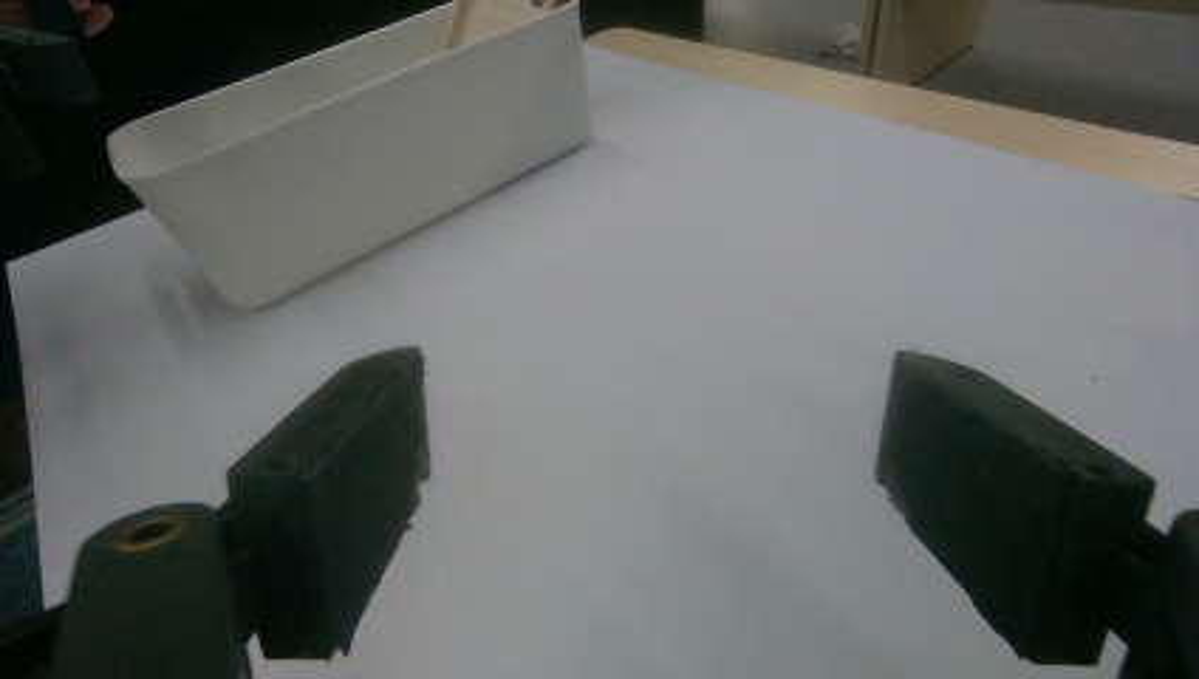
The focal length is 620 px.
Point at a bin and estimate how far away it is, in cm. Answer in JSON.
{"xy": [354, 157], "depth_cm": 34.3}
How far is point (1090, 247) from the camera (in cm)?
28.5
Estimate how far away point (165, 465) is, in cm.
28.4
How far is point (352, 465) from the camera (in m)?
0.072
